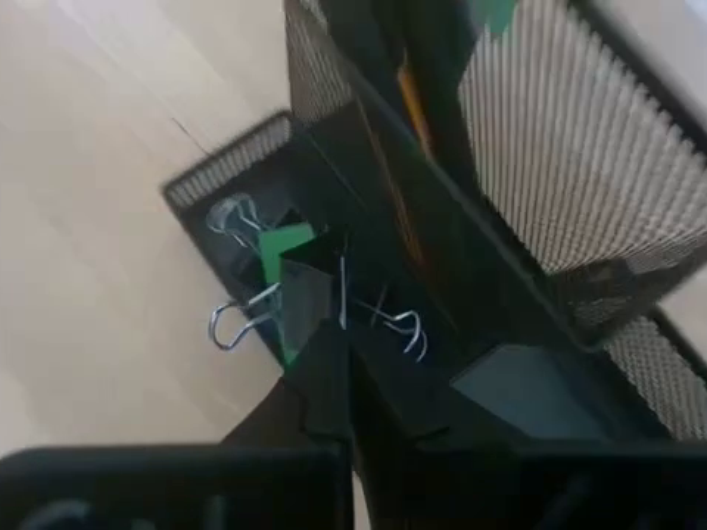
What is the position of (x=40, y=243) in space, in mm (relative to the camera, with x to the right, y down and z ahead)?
(-132, -9, 187)

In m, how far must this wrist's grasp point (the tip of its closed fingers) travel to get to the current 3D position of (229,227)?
0.102

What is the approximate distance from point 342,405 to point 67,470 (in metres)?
0.040

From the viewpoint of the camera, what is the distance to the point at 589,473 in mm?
37

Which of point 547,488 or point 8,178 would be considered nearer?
point 547,488

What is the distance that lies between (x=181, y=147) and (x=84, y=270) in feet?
0.217

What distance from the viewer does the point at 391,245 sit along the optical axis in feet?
0.560

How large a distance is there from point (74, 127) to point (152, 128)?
0.035 meters

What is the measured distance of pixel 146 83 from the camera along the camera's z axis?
0.668ft

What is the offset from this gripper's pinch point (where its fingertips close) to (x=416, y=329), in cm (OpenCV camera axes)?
(2.3, 0.5, 6.9)

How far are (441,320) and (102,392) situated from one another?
0.135 meters

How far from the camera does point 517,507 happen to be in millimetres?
38

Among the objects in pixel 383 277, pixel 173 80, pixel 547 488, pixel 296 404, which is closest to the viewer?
pixel 547 488

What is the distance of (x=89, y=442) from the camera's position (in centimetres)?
17.7

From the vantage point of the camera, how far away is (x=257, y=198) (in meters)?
0.197

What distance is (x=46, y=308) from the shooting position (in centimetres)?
18.4

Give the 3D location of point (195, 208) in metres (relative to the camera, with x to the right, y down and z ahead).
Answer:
(-0.067, -0.024, 0.194)

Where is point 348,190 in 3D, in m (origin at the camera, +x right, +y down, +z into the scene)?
(-0.002, -0.027, 0.172)

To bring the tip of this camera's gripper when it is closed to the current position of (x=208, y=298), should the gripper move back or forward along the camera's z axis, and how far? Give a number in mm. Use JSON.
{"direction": "forward", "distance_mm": 82}

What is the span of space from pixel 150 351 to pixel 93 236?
5.5cm

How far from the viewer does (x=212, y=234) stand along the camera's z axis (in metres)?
0.190

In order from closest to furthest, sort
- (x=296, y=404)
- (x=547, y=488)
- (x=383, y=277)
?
(x=547, y=488) < (x=296, y=404) < (x=383, y=277)

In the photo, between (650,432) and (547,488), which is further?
(650,432)

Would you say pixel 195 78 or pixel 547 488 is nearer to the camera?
pixel 547 488

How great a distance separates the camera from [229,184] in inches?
7.71

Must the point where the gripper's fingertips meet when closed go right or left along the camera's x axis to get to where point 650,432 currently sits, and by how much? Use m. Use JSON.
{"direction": "right", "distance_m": 0.117}
